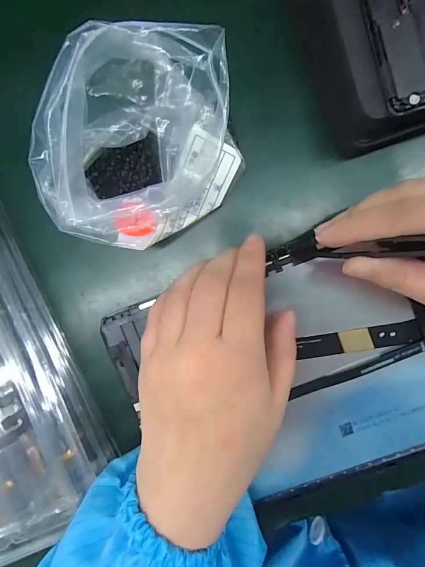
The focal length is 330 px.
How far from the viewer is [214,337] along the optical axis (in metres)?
0.159

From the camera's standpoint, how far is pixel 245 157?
225mm

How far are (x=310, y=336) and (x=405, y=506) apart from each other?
0.190 meters

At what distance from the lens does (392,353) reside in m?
0.200

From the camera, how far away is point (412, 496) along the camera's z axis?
0.275 meters

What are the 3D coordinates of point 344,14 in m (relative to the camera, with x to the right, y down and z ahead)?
(0.066, -0.135, 0.166)

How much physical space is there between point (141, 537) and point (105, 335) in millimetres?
107

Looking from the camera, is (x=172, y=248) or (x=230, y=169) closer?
(x=230, y=169)

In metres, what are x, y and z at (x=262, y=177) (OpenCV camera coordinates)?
(0.034, -0.072, 0.226)

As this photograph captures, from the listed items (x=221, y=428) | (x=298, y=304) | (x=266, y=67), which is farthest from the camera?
(x=266, y=67)

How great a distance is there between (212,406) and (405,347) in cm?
12.6

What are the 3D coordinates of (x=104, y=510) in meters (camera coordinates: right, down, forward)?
(-0.057, 0.120, 0.175)

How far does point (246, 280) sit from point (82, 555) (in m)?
0.157

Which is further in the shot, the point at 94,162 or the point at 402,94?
the point at 94,162

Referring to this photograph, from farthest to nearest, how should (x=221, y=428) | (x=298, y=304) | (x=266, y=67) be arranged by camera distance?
1. (x=266, y=67)
2. (x=298, y=304)
3. (x=221, y=428)

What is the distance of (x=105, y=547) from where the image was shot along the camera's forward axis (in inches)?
6.34

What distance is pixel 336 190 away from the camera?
223mm

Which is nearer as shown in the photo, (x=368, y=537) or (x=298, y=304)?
(x=298, y=304)

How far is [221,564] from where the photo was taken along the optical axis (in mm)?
172

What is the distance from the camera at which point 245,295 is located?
16.6 centimetres

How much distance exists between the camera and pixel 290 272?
7.96 inches

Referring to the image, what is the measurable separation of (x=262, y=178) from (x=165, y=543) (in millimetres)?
214

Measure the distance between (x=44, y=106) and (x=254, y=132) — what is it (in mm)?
128
